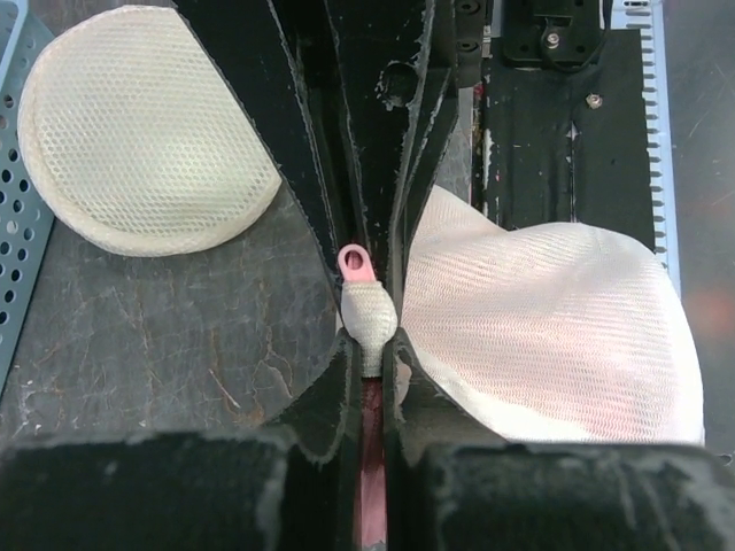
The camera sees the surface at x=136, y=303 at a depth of 35.4 cm.
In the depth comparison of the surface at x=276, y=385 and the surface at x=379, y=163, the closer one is the surface at x=379, y=163.
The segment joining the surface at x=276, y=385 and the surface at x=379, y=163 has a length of 24.7 cm.
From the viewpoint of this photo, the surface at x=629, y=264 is 18.1 cm away.
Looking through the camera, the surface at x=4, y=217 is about 32.7 cm away.
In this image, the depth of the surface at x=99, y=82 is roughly 31.3 cm.
